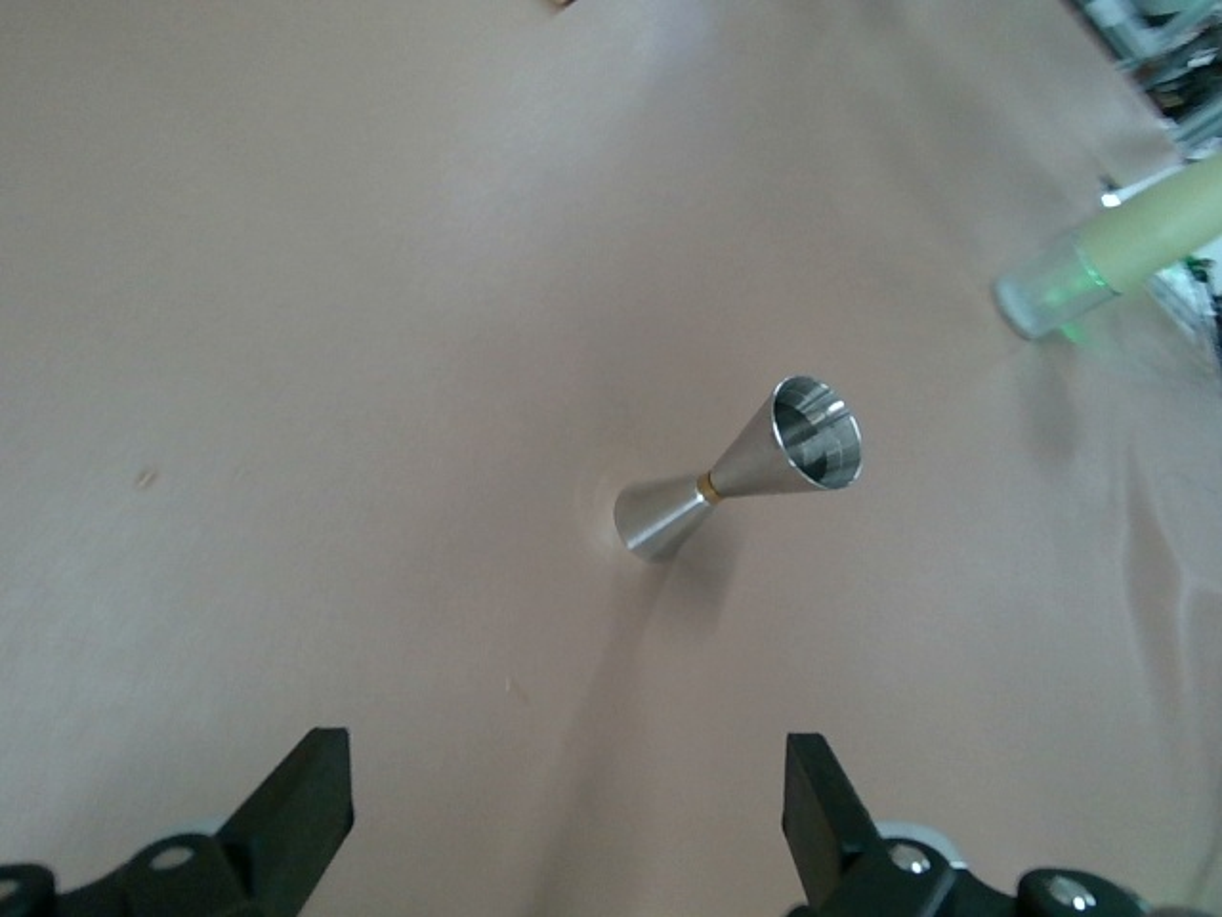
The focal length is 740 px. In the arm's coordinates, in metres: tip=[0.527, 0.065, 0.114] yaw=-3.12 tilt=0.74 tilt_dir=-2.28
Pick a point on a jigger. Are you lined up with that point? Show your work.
Jigger: pixel (734, 488)
Going straight down, the gripper lands at: (405, 775)
Error right in the image: about 0.109 m
Error up in the image: about 0.110 m
Image right, in the arm's axes = (cos(yaw), sin(yaw)) = (cos(-3.12), sin(-3.12)) = (-1.000, -0.022)
Image up, in the arm's axes = (-sin(yaw), cos(yaw)) = (0.022, -1.000)
Move = error right * image right + error up * image up = 0.109 * (-1.000, -0.022) + 0.110 * (0.022, -1.000) = (-0.107, -0.112) m
Goal = tip + move = (0.527, 0.065) + (-0.107, -0.112) = (0.420, -0.047) m
Length of the move = sqrt((-0.107)^2 + (-0.112)^2) = 0.155 m
Lined up (within 0.02 m)? 0.155 >= 0.02, so no
